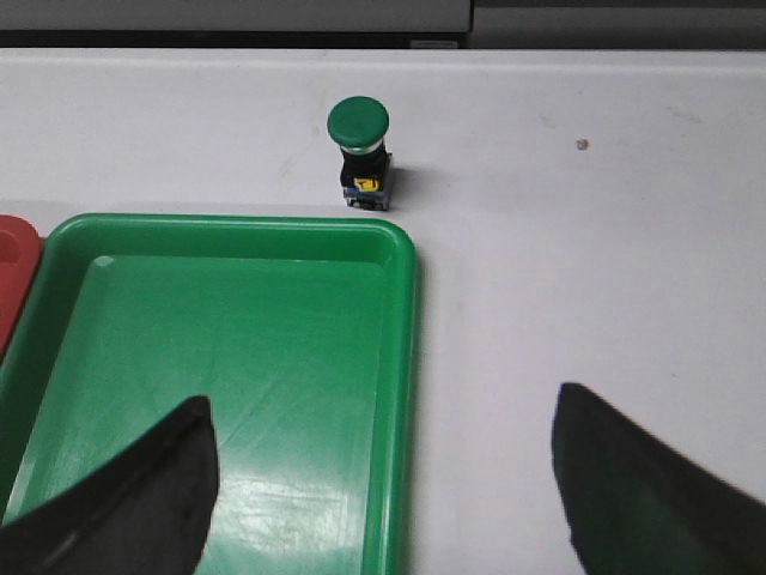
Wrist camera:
From the red tray @ (19,240), which vertical direction in the image leads to the green button? Say up or down.
Answer: up
what move in the camera's directions, left/right, up/down and forward/back, gets the green tray @ (278,318) to where the red tray @ (19,240) is?
Answer: 0.174 m left, 0.052 m up and 0.008 m forward
Quick check: is the green button narrow enough for fingers that open to 0.02 m? Reply YES or NO.
Answer: NO
To put the green button where the red tray @ (19,240) is, should it go right or left in the photo?
Answer: left
